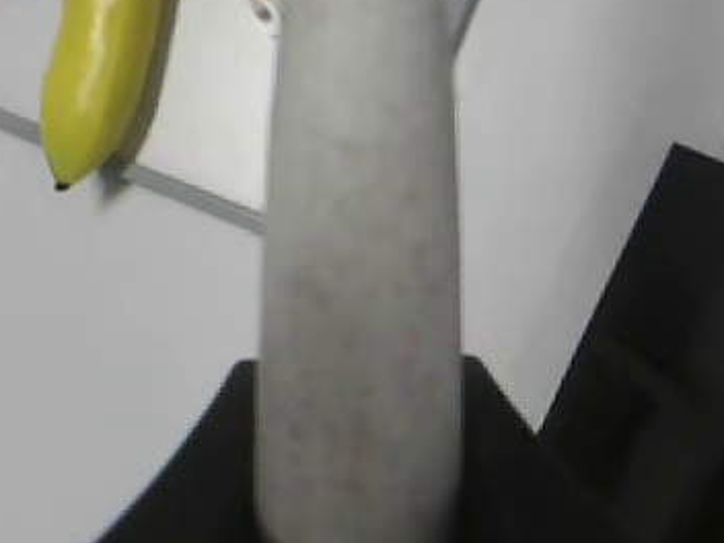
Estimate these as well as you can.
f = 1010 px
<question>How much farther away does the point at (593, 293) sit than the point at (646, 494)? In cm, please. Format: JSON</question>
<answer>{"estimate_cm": 7.6}</answer>
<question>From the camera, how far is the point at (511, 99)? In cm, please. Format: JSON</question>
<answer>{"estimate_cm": 38.5}</answer>
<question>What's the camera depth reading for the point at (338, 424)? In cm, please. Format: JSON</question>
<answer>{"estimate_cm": 9.0}</answer>
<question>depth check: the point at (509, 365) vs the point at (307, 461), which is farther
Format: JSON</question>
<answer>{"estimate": "point at (509, 365)"}</answer>
